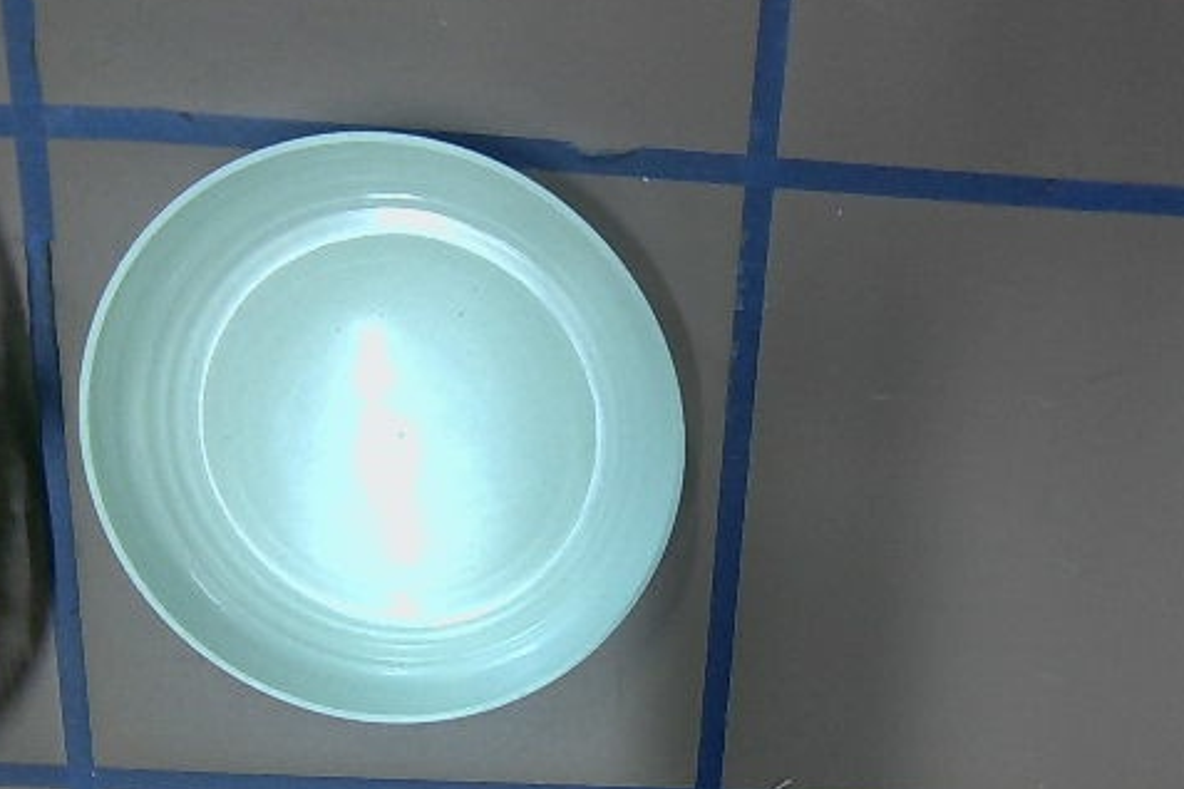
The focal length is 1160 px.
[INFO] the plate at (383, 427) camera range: 0.403 metres
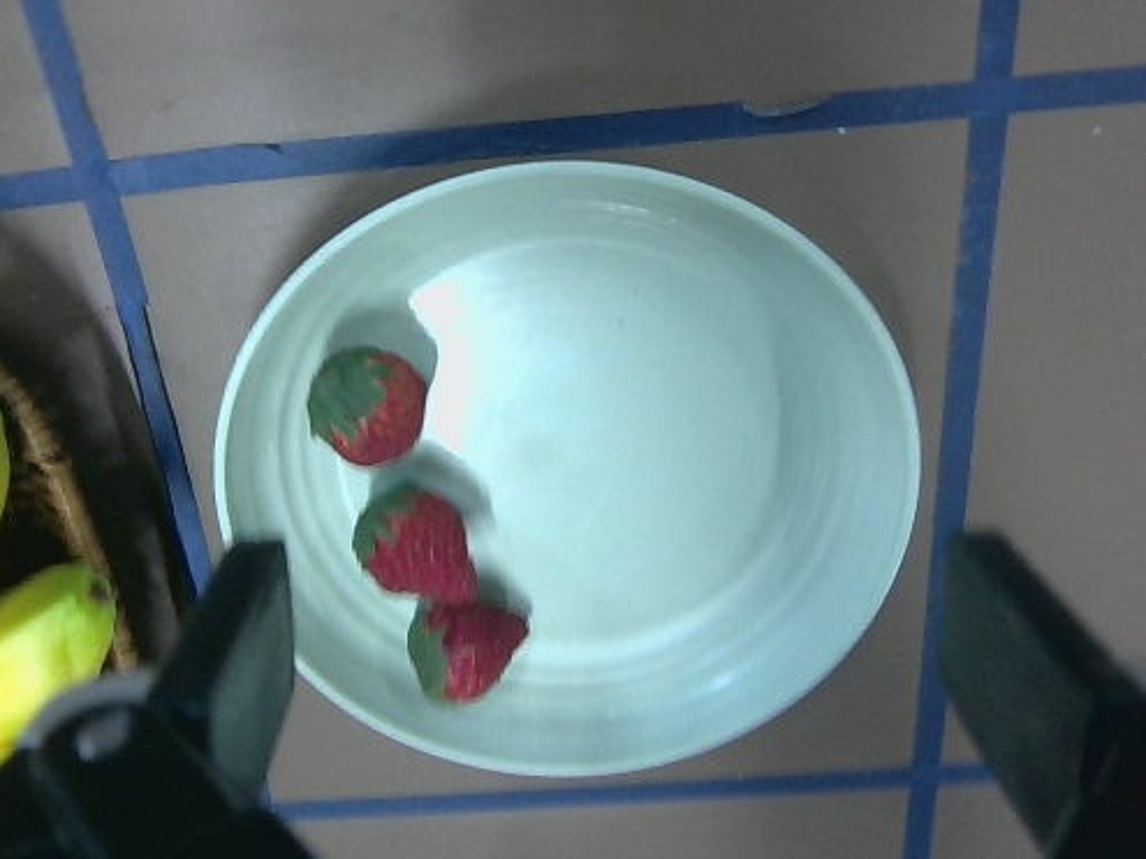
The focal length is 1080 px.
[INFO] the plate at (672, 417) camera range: 0.313 metres
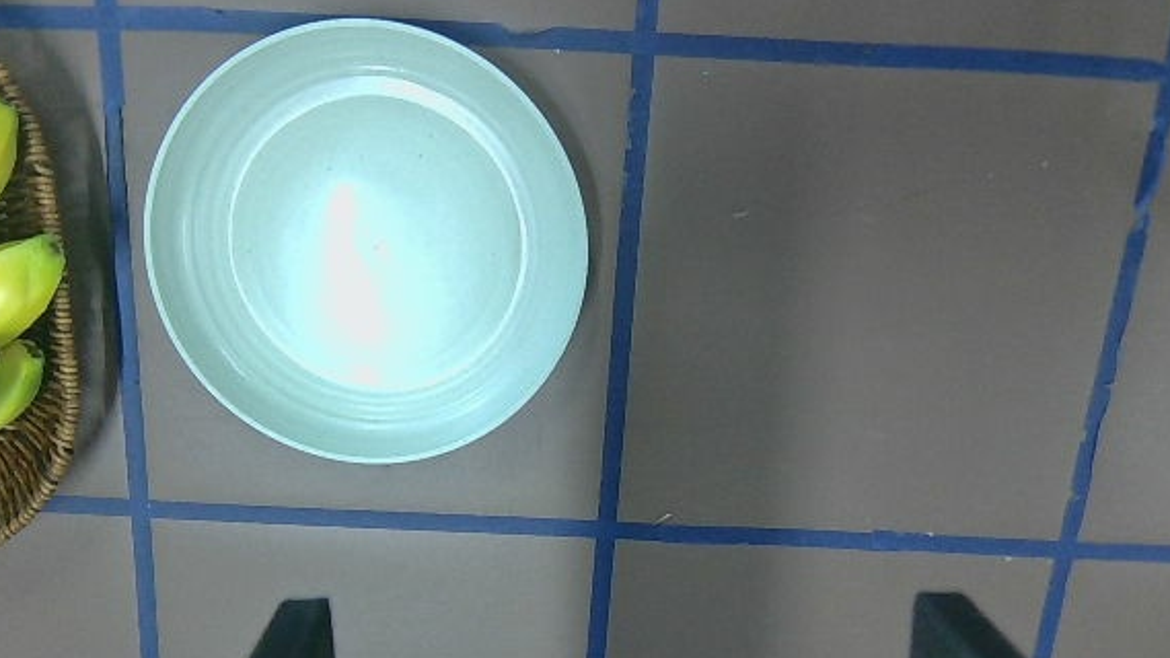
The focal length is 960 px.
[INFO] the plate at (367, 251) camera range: 0.447 metres
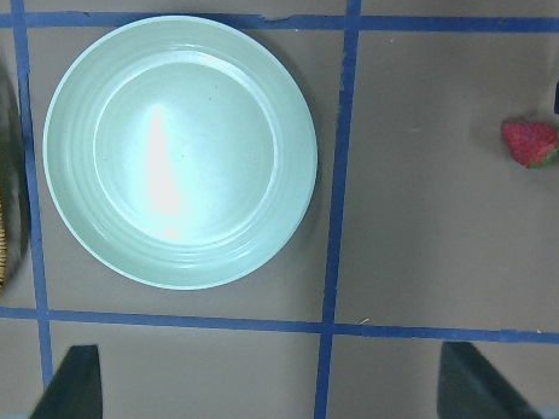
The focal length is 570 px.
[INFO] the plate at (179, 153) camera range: 0.421 metres
